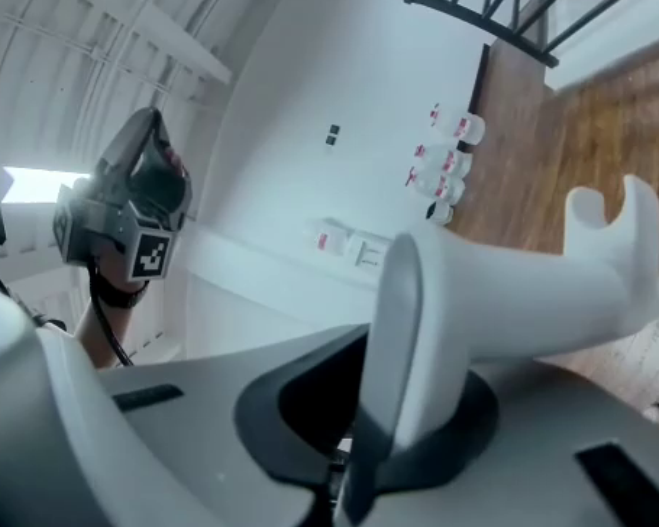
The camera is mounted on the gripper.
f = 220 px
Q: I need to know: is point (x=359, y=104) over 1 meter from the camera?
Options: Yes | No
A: Yes
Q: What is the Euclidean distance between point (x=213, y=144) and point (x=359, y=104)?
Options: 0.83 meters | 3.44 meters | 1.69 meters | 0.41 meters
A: 1.69 meters
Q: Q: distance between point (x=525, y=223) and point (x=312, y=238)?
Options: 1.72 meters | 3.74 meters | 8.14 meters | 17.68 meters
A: 1.72 meters
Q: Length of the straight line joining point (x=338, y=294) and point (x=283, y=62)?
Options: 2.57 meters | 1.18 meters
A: 2.57 meters
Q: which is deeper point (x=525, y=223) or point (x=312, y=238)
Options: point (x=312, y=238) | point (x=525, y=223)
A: point (x=312, y=238)
